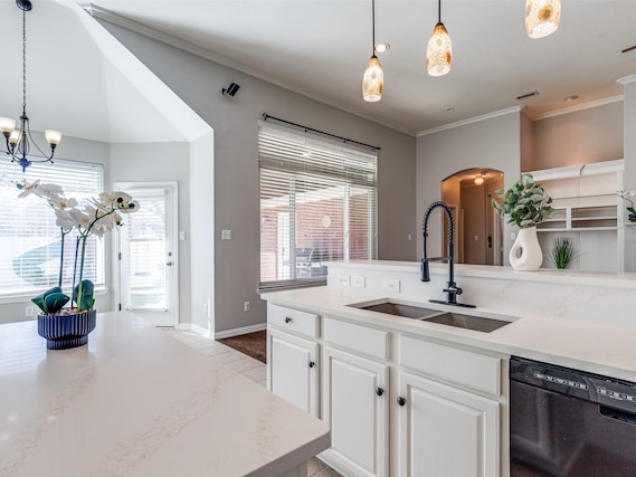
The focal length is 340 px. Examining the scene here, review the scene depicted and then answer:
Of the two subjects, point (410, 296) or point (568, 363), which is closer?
point (568, 363)

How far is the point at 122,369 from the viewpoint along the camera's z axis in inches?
36.5

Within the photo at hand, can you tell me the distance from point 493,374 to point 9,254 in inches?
208

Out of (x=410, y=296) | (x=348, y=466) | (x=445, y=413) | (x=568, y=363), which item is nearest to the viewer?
(x=568, y=363)

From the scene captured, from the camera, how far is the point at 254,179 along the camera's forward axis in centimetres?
430

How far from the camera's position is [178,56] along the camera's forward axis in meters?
3.64

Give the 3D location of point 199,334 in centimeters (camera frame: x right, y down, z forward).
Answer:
(-150, 121, 421)

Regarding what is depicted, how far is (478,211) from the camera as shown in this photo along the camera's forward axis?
8.67 metres

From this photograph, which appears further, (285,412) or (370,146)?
(370,146)

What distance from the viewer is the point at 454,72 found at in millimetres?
4499

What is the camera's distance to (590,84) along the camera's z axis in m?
4.90

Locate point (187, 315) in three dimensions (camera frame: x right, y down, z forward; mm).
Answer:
(-1769, 1039, 4492)

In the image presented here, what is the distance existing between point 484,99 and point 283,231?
3771 millimetres

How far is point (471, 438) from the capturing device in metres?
1.24

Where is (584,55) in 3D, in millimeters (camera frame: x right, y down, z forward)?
(3154, -2180, 4147)

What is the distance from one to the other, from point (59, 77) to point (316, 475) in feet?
15.5

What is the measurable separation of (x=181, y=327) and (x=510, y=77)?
557 centimetres

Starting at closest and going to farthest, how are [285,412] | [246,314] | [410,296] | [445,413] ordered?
[285,412]
[445,413]
[410,296]
[246,314]

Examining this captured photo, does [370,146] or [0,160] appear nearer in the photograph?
[0,160]

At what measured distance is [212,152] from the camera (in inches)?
154

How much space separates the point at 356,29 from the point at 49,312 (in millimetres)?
3648

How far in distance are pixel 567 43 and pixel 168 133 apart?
4898 mm

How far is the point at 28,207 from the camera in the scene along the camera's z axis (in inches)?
165
